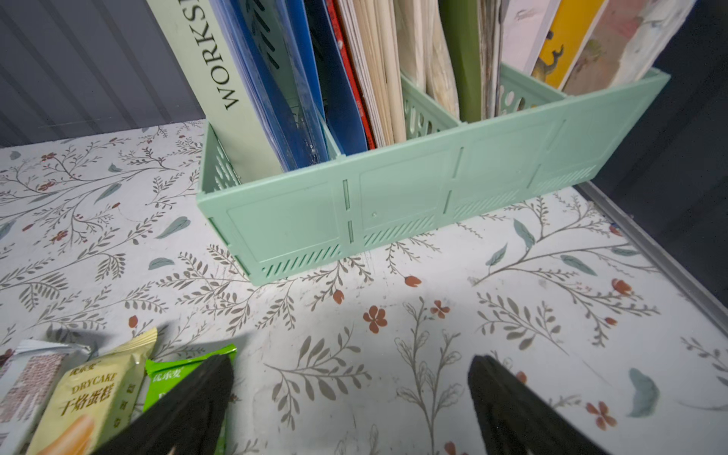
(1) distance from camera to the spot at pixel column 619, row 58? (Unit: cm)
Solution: 18.4 cm
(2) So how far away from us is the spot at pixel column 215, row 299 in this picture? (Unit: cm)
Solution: 20.1 cm
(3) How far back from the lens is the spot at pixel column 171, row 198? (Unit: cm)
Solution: 28.1 cm
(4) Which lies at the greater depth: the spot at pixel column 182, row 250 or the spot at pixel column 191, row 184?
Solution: the spot at pixel column 191, row 184
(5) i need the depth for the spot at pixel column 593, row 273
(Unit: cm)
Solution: 19.4 cm
